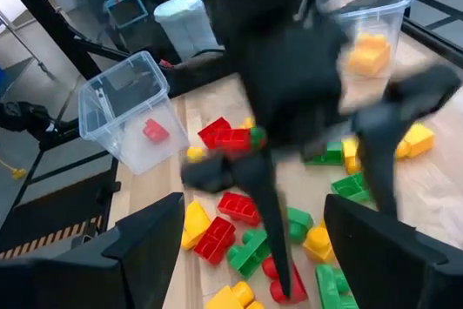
Project the fingertip-to-green block at (245, 256) vector onto the approach axis: how long is it (millimeters)? Number only.
=> 209
Project the fingertip-to-small yellow block at (197, 221) vector onto the approach axis: how long is it (millimeters)? Number only.
=> 280
Project the fingertip-to-small red block at (217, 240) vector onto the approach axis: how long is it (millimeters)? Number only.
=> 238
Estimate the sideways and vertical offset of the small red block at (217, 240) from the gripper's line of sight. In millimeters, please.
=> 31 to the left and 203 down
For the fingers to point straight at the small yellow block at (197, 221), how much horizontal and vertical travel is needed (millimeters)?
=> 63 to the left and 199 down
Up or down, and how much, to bring the fingers in line with the green block at (245, 256) in the wrist camera picture (millimeters)?
=> 206 down
